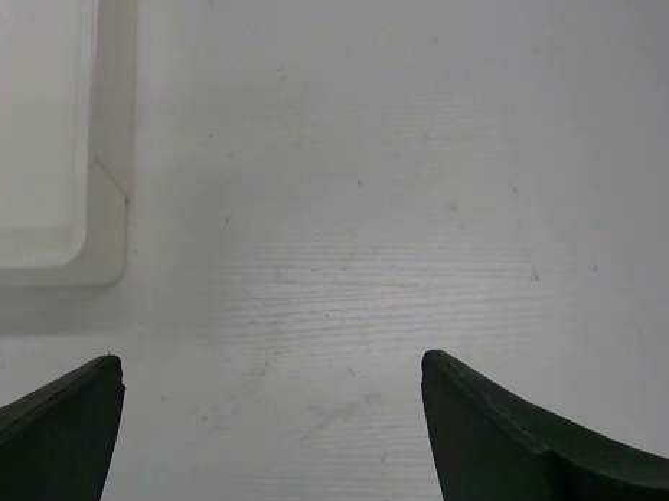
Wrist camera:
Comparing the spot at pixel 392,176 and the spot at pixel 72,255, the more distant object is the spot at pixel 392,176.
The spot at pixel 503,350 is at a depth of 34.4 cm.
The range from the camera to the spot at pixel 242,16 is 39.8 cm.
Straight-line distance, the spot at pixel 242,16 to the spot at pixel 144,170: 12.9 cm.
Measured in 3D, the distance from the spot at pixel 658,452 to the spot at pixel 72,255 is 33.7 cm.
